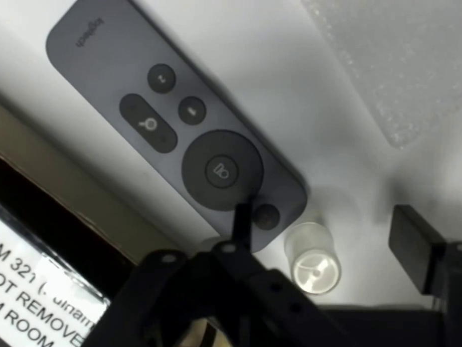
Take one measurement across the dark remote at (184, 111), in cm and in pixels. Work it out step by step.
Real size: about 4.5 cm
Edge pixels: (141, 155), (209, 87)
Size in pixels = sqrt((209 - 141)^2 + (155 - 87)^2) = 96 px
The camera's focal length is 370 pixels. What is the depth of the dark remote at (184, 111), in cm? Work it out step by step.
Distance = focal length * real size / size in pixels = 370 * 4.5 / 96 = 17.3 cm
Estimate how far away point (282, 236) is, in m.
0.185
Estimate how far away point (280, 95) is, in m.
0.171
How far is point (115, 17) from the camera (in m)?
0.163
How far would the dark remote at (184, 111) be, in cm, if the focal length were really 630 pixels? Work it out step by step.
Distance = focal length * real size / size in pixels = 630 * 4.5 / 96 = 29.5 cm
